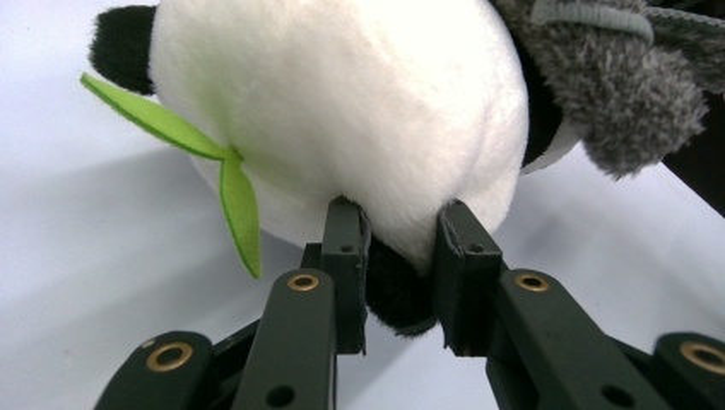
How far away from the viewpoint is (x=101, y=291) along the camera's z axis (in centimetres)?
13.1

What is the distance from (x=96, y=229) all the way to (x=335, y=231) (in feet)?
0.366

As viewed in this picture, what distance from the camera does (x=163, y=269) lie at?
143 millimetres

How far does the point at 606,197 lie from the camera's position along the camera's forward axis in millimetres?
330

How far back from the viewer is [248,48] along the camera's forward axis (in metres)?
0.090

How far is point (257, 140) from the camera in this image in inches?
3.78

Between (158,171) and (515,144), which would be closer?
(515,144)

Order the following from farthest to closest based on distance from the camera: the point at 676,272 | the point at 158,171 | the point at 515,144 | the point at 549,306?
the point at 676,272 → the point at 158,171 → the point at 515,144 → the point at 549,306

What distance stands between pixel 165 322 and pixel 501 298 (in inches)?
4.71

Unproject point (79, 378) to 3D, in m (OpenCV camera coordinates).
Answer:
(-0.089, 0.054, 0.116)

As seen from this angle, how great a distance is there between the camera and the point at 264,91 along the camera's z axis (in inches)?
3.98

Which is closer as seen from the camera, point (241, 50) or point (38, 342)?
point (241, 50)

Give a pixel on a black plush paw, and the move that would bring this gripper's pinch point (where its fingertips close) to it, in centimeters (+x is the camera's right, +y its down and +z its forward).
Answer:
[394, 296], offset (-0.2, 1.6, -1.9)

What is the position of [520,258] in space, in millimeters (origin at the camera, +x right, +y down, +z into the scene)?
(100, 34, 235)

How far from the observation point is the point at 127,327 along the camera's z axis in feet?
0.421

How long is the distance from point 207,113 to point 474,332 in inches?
3.32

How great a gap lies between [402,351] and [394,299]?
0.277 ft

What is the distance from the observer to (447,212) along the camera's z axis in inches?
3.54

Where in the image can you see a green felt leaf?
(231, 180)
